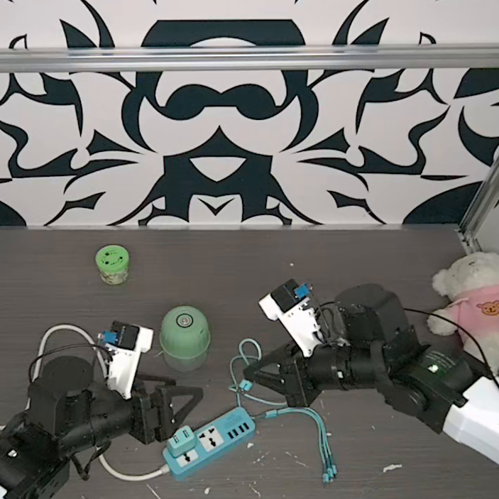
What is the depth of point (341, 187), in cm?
118.9
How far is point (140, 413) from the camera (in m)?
0.648
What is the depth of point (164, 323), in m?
0.946
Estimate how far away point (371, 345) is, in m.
0.592
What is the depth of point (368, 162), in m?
1.144
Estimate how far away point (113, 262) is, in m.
1.098
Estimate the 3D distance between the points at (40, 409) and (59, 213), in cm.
74.3
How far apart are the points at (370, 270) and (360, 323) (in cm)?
56.7
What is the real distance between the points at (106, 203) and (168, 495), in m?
0.651
